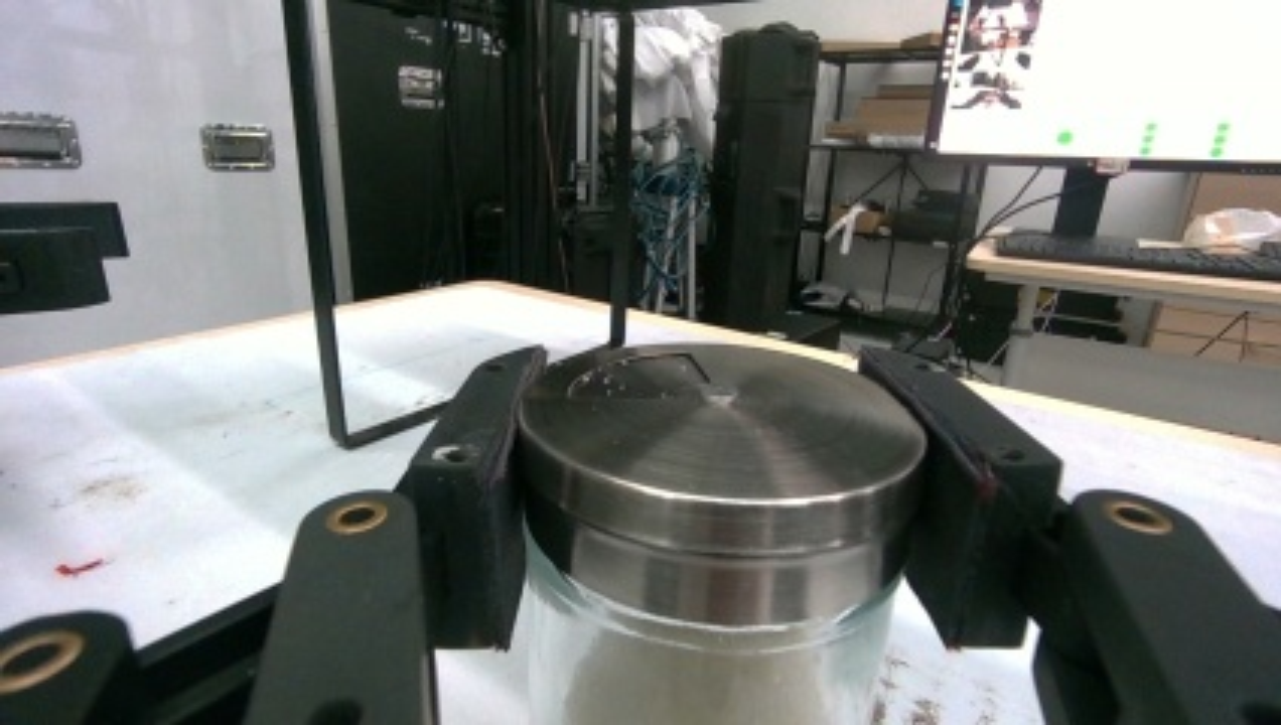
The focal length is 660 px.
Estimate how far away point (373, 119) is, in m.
1.774
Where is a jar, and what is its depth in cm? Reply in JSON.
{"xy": [708, 617], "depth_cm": 6.9}
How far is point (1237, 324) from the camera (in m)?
1.951
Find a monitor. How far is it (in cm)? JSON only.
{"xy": [1092, 86], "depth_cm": 119.6}
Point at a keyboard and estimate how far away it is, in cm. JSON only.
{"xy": [1028, 246], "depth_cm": 116.1}
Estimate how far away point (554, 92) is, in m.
2.241
